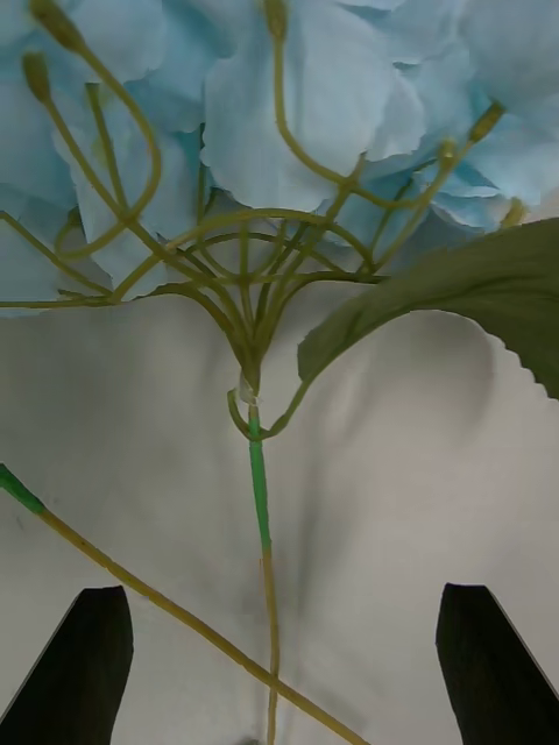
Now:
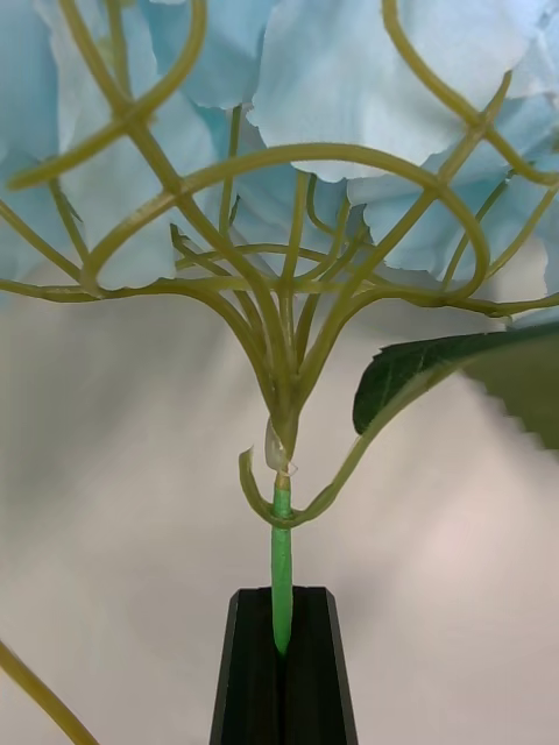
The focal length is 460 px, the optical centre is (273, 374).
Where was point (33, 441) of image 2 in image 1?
[81, 453]
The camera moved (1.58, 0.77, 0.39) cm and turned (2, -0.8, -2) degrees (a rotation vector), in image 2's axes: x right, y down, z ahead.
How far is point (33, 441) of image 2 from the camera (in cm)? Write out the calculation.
Match in image 1: (81, 453)
Lens distortion: small
Without the rotation = (81, 453) rotated by (-2, 0.8, 2) degrees = (84, 462)
Parallax in x = 84 − 33 = 51 px
Pixels from centre = 84 − 273 = -189 px
Depth = (focal length × move right − pixels from centre × move ahead) ÷ parallax = (460 × 1.58 − (-189) × 0.39) ÷ 51 = (726.8 − (-73.71)) ÷ 51 = 800.51 ÷ 51 = 15.7 cm
